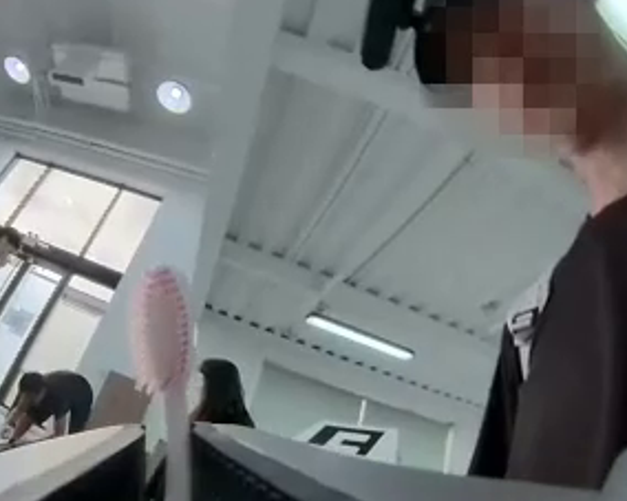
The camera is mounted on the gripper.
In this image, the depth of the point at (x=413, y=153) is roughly 204 centimeters.
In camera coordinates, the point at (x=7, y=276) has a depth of 376 centimeters.
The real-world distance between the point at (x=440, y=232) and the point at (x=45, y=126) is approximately 626 centimeters.
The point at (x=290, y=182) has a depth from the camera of 235 centimeters.
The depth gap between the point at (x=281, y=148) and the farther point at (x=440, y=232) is 43 centimeters.
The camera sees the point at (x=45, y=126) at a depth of 447 centimeters.
